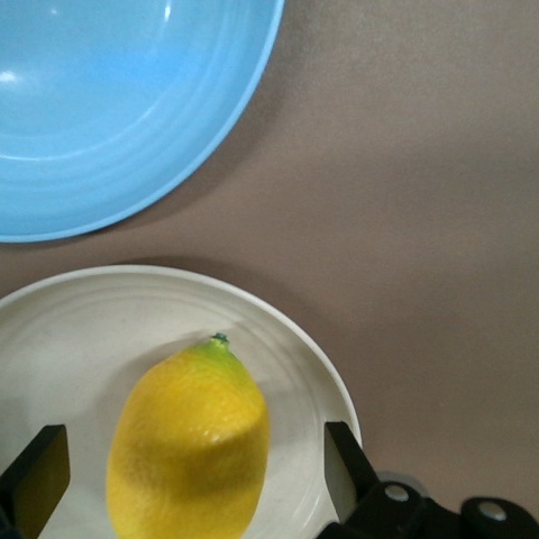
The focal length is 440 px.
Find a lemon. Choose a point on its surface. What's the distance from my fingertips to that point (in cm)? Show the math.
Where the fingertips would meet: at (197, 429), depth ≈ 16.4 cm
Lemon: at (188, 440), depth ≈ 14.9 cm
Forward = object depth − fingertip depth = 14.9 − 16.4 = -1.5 cm
Right of the fingertips ≈ -0.2 cm
Down from the fingertips ≈ -0.1 cm
Distance = √(forward² + right² + down²) = √((-1.5)² + (-0.2)² + (-0.1)²) = 1.5 cm
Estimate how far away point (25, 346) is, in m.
0.186
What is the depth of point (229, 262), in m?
0.191
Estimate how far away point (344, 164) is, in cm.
18.2
